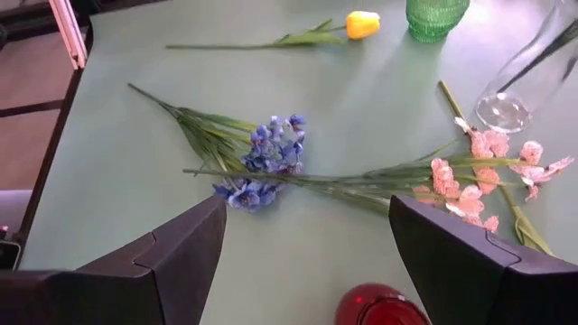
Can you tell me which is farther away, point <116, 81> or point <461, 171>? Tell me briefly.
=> That's point <116, 81>.
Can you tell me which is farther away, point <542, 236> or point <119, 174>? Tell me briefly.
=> That's point <119, 174>.
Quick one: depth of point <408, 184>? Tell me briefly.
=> 12.0 in.
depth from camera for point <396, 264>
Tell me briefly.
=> It's roughly 10.9 in from the lens.
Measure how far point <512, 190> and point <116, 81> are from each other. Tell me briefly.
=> approx 21.2 in
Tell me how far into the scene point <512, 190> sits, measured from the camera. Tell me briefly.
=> Close to 11.5 in.
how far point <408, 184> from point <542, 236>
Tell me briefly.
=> Roughly 4.9 in.
